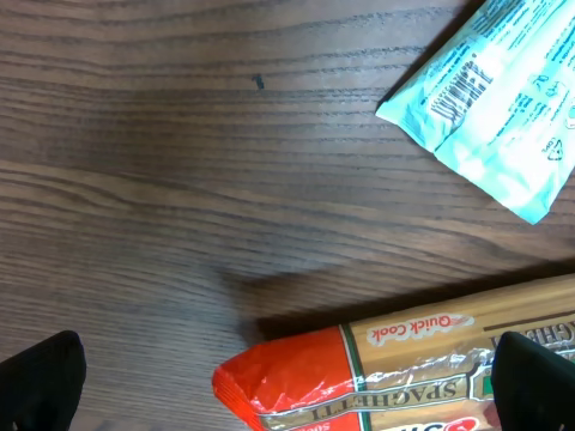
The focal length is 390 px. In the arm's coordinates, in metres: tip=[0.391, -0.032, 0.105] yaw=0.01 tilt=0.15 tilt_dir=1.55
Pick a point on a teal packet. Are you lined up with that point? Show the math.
Teal packet: at (500, 105)
Spot straight below the gripper: (280, 216)
Error right in the picture ~ 0.091 m
Error up in the picture ~ 0.058 m
Picture right, in the arm's axes = (cos(yaw), sin(yaw)) = (cos(0.01), sin(0.01)) = (1.000, 0.010)
Picture up, in the arm's axes = (-sin(yaw), cos(yaw)) = (-0.010, 1.000)
Move = error right * picture right + error up * picture up = 0.091 * (1.000, 0.010) + 0.058 * (-0.010, 1.000) = (0.090, 0.059) m
New position = tip + move = (0.391, -0.032) + (0.090, 0.059) = (0.481, 0.027) m
Length of the move = sqrt(0.090**2 + 0.059**2) = 0.108 m
Lined up (within 0.02 m)? 0.108 >= 0.02, so no
